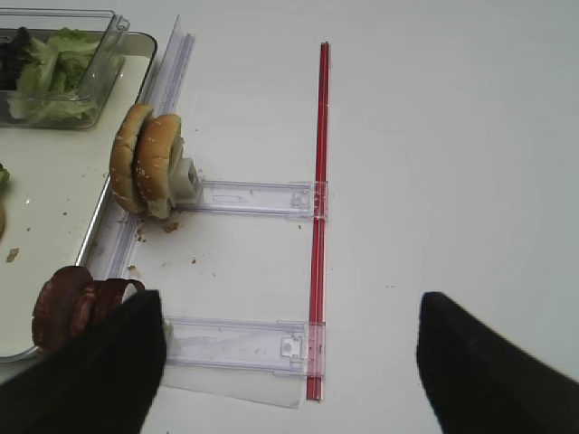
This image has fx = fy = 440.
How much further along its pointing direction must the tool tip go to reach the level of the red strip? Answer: 239 millimeters.
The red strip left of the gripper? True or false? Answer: False.
